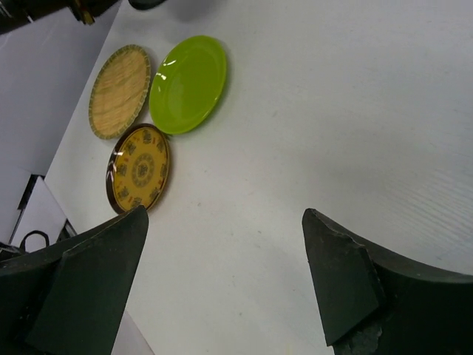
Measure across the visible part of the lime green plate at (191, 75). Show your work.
Real size ≈ 14.9 cm
Opposite edges: (164, 131), (211, 37)
Apparent size = √((211 - 164)² + (131 - 37)²) = 105 px
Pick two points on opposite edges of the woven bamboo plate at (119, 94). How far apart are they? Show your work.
Real size ≈ 17.5 cm
Opposite edges: (101, 137), (137, 46)
Apparent size = √((137 - 101)² + (137 - 46)²) = 98 px
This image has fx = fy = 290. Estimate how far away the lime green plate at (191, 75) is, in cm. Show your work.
Distance = focal length × real size / apparent size = 290 × 14.9 / 105 = 41.2 cm
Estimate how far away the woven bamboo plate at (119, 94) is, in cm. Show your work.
Distance = focal length × real size / apparent size = 290 × 17.5 / 98 = 51.8 cm
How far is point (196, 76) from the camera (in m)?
0.427
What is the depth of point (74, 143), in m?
0.621
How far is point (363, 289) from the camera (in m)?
0.080
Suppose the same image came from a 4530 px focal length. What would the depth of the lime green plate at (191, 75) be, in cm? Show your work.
Distance = focal length × real size / apparent size = 4530 × 14.9 / 105 = 642.8 cm
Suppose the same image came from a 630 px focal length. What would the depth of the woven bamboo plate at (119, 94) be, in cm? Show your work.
Distance = focal length × real size / apparent size = 630 × 17.5 / 98 = 112.5 cm
